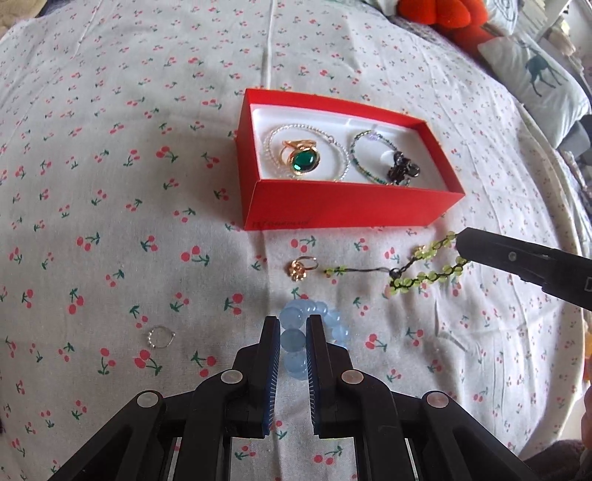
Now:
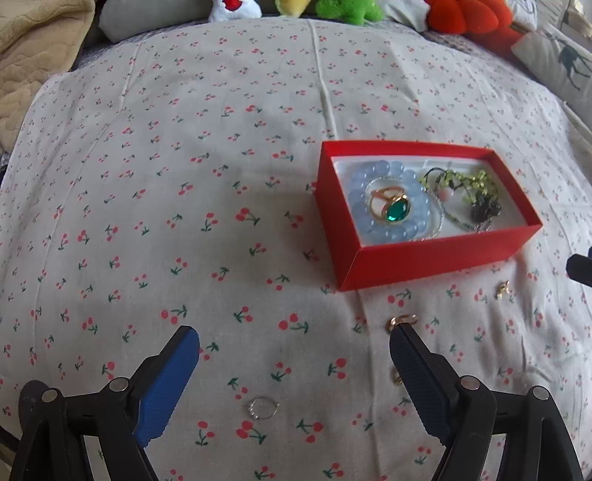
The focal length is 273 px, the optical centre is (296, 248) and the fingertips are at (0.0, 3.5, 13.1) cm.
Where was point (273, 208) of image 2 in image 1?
[193, 149]
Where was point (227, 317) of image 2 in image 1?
[134, 246]
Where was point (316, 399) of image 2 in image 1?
[211, 332]
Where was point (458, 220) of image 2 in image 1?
[371, 175]
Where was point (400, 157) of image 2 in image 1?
[323, 113]
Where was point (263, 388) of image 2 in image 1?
[162, 318]
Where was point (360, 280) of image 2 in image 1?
[262, 218]
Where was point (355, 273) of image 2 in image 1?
[255, 209]
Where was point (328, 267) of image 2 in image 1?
[238, 208]
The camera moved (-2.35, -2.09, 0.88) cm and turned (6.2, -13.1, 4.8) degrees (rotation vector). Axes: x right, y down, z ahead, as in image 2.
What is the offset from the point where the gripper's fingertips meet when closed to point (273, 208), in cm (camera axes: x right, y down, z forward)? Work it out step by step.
Same point in image 1: (193, 149)
Lens distortion: too large to triangulate
Depth ≈ 21.3 cm
Right of the camera = (x - centre x) × depth / focal length = (273 - 296) × 21.3 / 273 = -1.8 cm
Down from the camera = (y - centre y) × depth / focal length = (208 - 248) × 21.3 / 273 = -3.1 cm
Offset = (right, down, depth) - fingertips = (-1.8, -3.1, 21.3) - (0.0, 3.5, 13.1) = (-1.8, -6.6, 8.2) cm
Between the fingers? no
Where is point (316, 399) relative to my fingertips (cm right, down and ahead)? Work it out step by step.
Same point in image 1: (211, 332)
Lens distortion: too large to triangulate
Depth ≈ 15.0 cm
Right of the camera ≈ 1.3 cm
Down from the camera ≈ 9.3 cm
Offset = (right, down, depth) - fingertips = (1.3, 9.3, 15.0) - (0.0, 3.5, 13.1) = (1.3, 5.8, 1.9) cm
Between the fingers? no
